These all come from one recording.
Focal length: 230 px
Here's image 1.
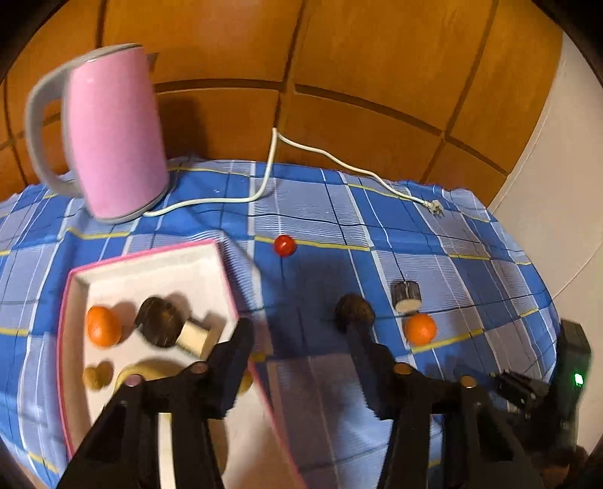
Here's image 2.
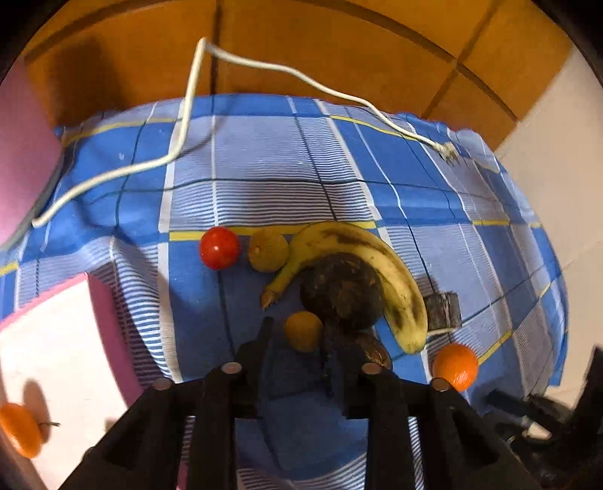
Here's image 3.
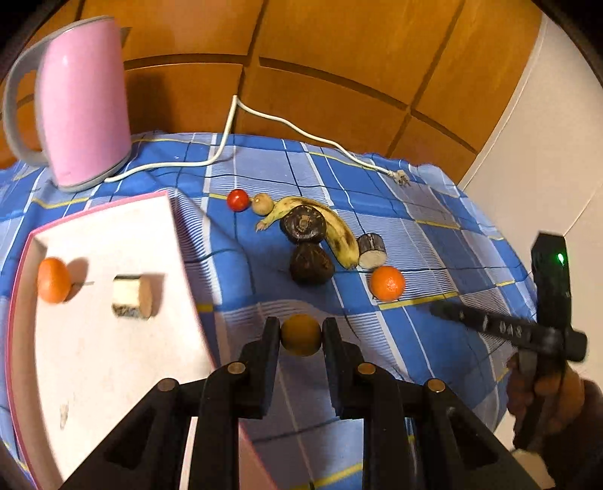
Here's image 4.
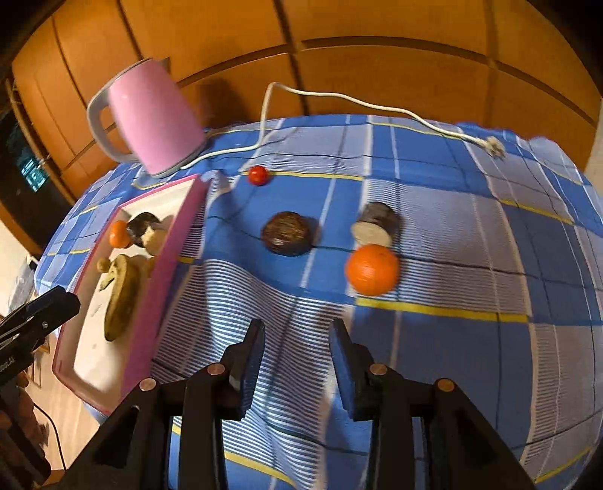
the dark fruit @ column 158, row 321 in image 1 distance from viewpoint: 16.2 cm
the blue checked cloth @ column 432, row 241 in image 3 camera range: 35.6 cm
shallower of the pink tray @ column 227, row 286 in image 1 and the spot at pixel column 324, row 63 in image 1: the pink tray @ column 227, row 286 in image 1
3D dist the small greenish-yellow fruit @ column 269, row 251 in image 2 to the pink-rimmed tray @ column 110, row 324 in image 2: 10.1 cm
